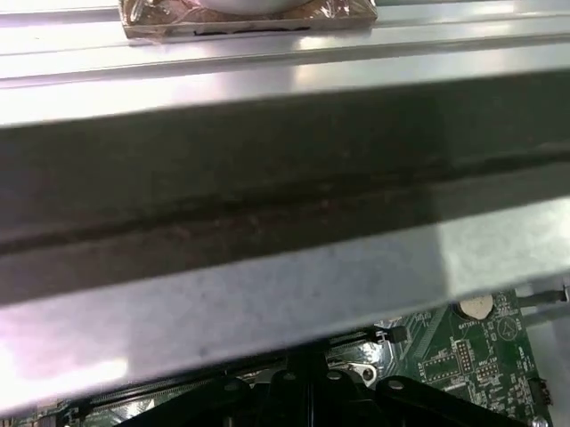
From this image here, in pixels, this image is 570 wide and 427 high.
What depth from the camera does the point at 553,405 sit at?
20.3 cm

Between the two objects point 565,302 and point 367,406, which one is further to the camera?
point 565,302

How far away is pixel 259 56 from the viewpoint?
0.226m

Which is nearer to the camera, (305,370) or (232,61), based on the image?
(305,370)

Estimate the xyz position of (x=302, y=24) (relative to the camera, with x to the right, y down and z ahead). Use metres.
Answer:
(0.013, -0.125, 0.227)

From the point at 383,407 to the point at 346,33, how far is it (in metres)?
0.227

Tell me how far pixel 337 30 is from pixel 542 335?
23.3 centimetres

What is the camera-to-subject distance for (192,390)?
10.2cm

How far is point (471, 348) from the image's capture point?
0.186 m

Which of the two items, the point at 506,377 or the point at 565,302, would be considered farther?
the point at 565,302

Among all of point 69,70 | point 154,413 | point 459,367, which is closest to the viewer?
point 154,413

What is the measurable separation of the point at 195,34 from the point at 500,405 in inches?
10.69

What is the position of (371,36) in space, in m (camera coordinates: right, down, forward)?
(0.061, -0.125, 0.242)

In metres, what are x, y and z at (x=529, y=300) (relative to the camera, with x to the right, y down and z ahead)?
(0.151, 0.051, 0.214)

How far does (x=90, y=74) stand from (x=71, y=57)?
0.015 m

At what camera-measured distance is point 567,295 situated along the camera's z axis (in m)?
0.214

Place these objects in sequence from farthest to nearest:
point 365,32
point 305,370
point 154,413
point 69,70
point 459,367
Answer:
point 365,32, point 69,70, point 459,367, point 305,370, point 154,413

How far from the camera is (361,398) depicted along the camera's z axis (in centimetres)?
9.6

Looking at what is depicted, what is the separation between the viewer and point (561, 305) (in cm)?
21.6

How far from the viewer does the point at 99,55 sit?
0.693ft

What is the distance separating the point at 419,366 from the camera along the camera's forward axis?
0.179 meters

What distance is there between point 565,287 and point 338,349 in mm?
156
